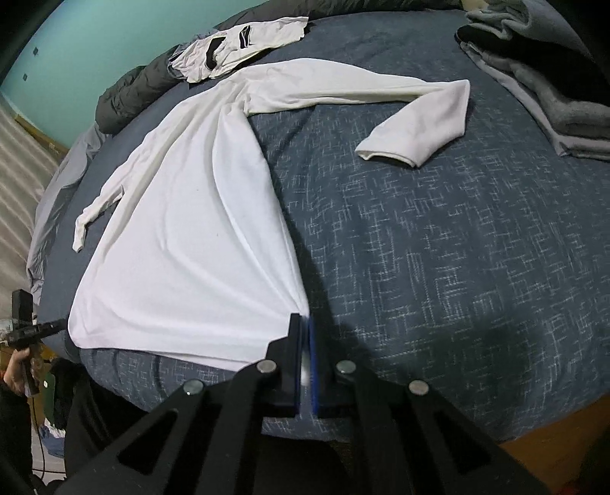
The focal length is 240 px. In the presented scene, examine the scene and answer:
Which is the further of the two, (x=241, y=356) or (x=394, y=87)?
(x=394, y=87)

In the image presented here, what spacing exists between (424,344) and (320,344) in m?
0.07

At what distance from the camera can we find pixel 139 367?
0.641 ft

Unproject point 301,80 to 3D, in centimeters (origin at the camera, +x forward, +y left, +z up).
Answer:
(30.0, 0.3, 30.3)

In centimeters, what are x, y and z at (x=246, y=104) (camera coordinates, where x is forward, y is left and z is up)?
(32.1, 9.7, 27.0)

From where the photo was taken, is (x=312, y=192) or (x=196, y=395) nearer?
(x=196, y=395)

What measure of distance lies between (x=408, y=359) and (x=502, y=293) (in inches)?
2.99

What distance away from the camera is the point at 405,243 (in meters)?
0.15

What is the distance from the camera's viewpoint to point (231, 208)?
0.22m

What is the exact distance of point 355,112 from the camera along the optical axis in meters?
0.24

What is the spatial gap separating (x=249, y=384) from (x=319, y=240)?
12.7 cm

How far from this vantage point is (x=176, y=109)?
459mm

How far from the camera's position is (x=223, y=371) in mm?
162

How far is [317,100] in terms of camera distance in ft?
0.86

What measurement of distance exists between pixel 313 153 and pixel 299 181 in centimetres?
4.3

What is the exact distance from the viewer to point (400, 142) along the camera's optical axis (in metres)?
0.17
